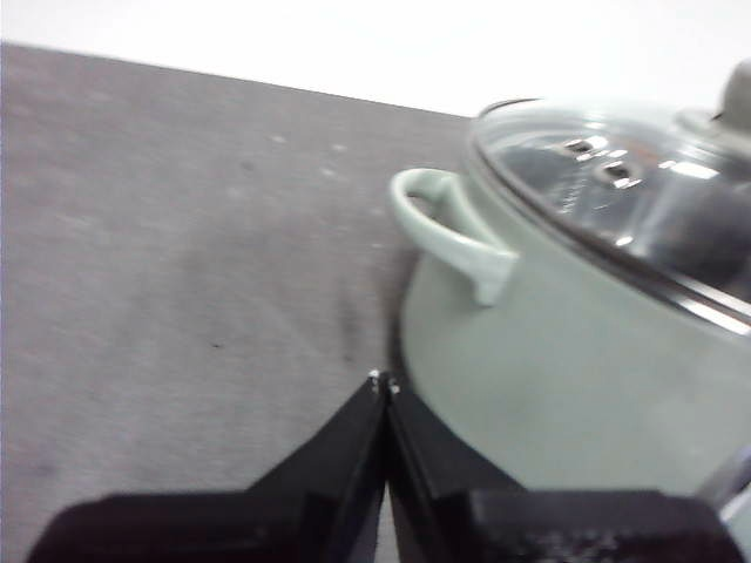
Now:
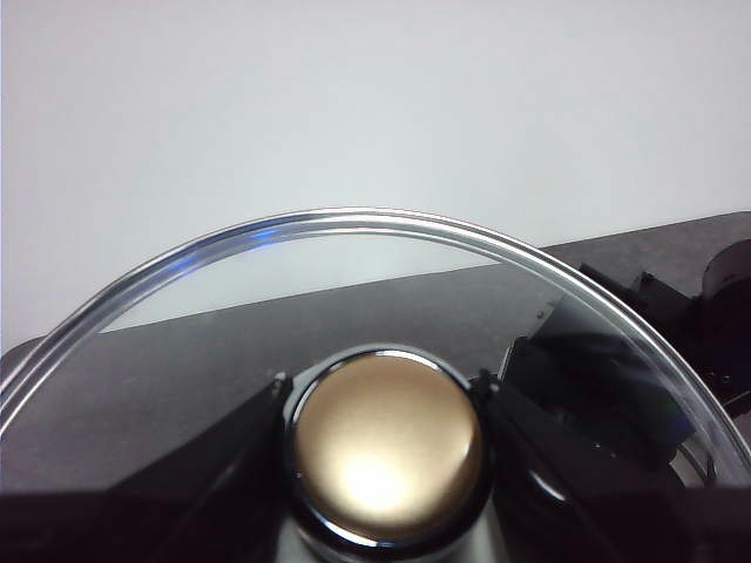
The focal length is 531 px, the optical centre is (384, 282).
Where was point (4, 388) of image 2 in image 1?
moved
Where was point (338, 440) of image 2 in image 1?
moved
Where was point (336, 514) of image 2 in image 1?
moved
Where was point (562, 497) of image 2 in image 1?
on the gripper
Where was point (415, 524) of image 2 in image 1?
moved
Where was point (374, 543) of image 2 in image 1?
moved
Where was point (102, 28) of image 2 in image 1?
out of view
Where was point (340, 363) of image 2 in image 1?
moved
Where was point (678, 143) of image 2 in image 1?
out of view
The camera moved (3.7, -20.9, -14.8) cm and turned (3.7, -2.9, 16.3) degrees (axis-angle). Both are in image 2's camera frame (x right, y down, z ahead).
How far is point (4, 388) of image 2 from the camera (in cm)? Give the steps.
Match in image 1: it moved, so can't triangulate
Estimated depth ≈ 15.3 cm
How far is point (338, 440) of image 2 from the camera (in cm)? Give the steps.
Match in image 1: it moved, so can't triangulate
Estimated depth ≈ 9.9 cm
